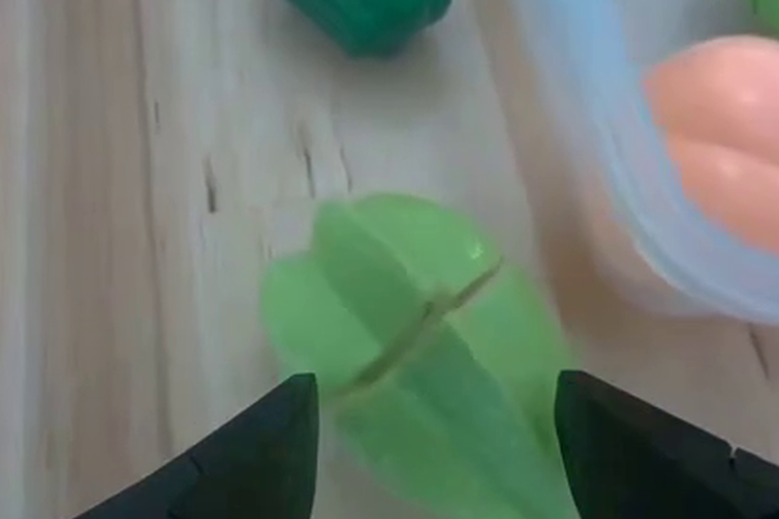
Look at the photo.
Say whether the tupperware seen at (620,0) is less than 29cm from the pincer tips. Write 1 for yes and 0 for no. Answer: 1
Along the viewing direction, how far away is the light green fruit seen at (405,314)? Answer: 11.4cm
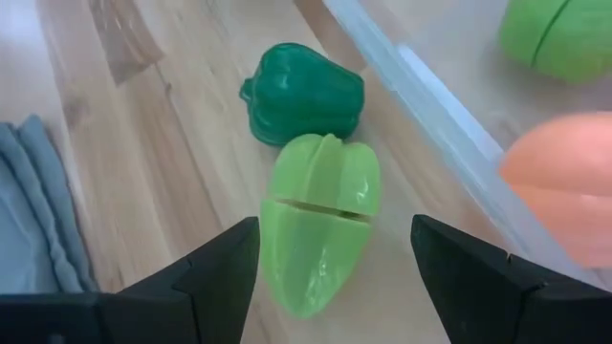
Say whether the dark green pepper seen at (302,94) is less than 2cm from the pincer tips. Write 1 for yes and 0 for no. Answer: 0
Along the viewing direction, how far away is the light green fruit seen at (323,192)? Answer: 12.0cm
